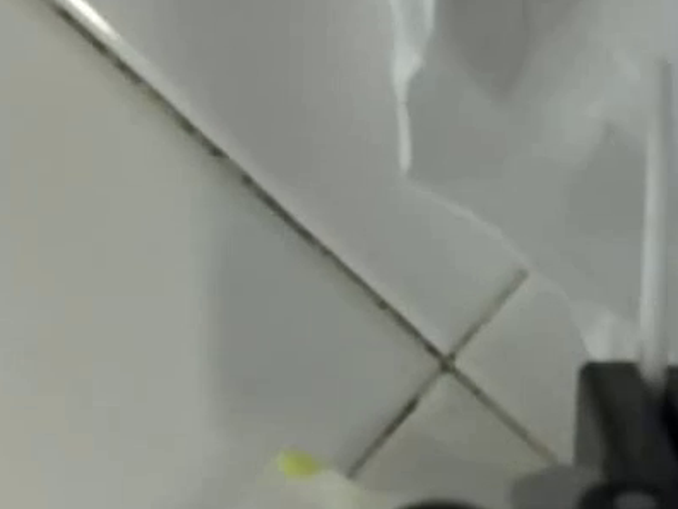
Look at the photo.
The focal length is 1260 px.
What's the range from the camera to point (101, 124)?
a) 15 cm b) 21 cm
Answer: b
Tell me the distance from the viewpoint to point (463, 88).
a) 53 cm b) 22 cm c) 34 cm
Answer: b
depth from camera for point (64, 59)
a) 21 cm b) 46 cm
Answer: a
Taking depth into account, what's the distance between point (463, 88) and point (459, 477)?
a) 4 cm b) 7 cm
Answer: b
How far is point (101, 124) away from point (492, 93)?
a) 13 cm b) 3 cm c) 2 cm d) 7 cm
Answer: d
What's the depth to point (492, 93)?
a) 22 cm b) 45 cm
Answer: a
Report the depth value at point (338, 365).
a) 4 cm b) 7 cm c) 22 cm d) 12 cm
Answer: c
